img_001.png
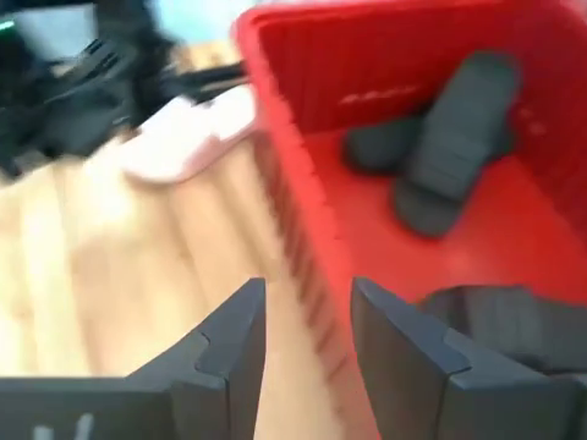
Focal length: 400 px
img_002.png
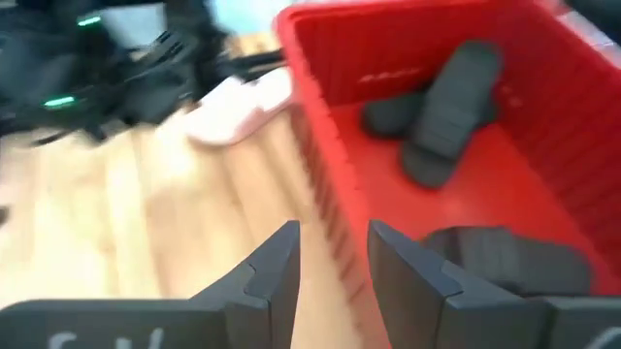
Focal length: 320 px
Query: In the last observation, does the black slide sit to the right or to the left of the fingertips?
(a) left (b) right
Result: b
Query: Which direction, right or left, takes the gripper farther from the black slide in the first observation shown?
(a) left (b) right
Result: a
